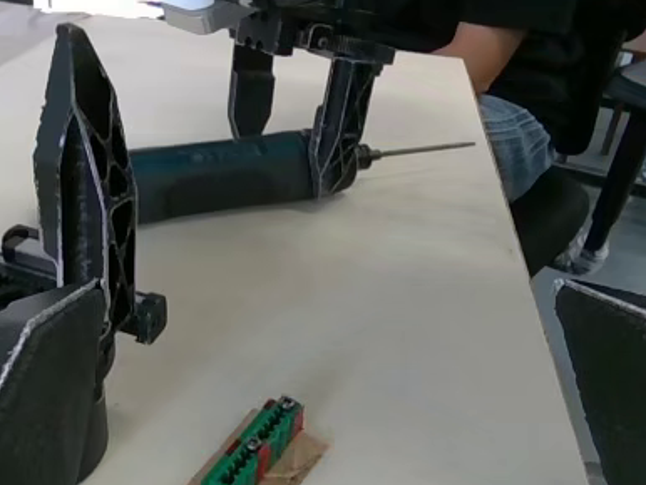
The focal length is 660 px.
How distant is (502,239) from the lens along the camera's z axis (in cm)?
36.8

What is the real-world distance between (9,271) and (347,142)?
20.8cm

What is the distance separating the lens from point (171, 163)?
13.18 inches

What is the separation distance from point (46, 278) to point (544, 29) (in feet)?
2.840

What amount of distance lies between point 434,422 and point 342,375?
4.0cm

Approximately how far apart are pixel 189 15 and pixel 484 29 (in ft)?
2.314

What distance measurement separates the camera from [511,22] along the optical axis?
2.997 feet

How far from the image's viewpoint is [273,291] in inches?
11.93

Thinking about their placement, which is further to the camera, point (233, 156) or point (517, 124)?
point (517, 124)

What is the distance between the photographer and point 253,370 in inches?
10.12

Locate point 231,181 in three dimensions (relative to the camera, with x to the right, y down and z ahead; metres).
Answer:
(-0.049, -0.032, 0.348)

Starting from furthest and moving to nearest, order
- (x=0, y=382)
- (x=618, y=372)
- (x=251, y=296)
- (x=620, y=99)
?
(x=620, y=99) > (x=251, y=296) > (x=618, y=372) > (x=0, y=382)

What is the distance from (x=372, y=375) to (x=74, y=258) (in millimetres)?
141

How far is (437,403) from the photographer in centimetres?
25.3

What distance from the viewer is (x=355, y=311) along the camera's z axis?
0.297 meters

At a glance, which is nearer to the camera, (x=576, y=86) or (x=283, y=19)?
(x=283, y=19)

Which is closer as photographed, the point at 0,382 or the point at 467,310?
the point at 0,382

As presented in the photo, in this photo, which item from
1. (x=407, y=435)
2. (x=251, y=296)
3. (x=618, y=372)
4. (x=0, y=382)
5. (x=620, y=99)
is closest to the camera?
(x=0, y=382)

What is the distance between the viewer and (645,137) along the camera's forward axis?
88.5cm

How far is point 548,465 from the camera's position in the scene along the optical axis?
0.232 metres

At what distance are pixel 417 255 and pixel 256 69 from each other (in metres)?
0.138

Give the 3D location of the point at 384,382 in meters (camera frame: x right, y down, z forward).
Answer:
(0.023, 0.055, 0.260)

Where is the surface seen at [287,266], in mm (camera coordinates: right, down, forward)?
(-18, 12, 322)
